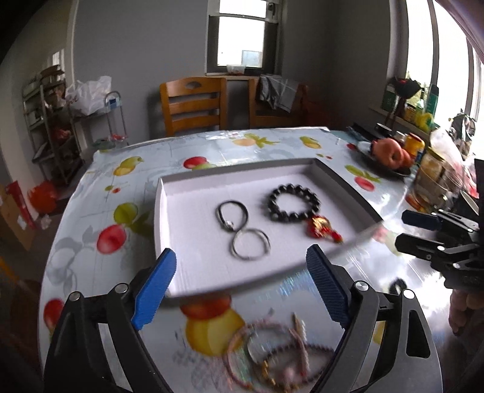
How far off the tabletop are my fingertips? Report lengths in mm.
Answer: 76 millimetres
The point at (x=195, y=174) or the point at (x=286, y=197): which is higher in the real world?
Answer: the point at (x=195, y=174)
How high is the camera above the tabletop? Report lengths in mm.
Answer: 187 millimetres
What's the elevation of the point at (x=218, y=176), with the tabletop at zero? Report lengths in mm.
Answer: 21 millimetres
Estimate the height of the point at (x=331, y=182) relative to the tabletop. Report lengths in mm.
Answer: 17 millimetres
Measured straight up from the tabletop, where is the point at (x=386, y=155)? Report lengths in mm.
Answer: 54 millimetres
